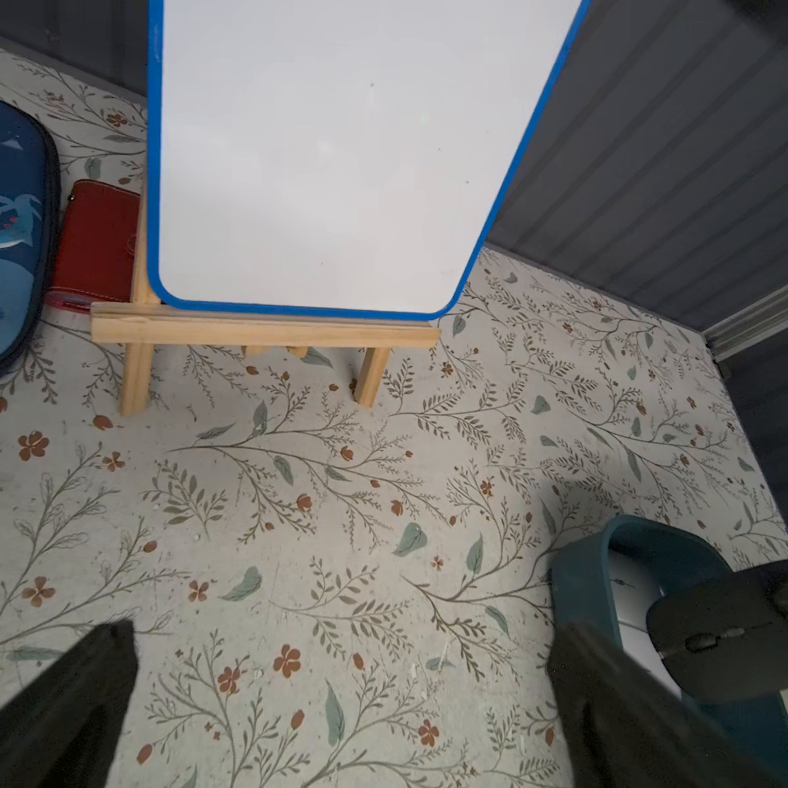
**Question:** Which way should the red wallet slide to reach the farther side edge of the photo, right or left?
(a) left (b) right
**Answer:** (b) right

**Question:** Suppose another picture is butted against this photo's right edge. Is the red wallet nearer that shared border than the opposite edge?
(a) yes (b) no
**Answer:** (b) no

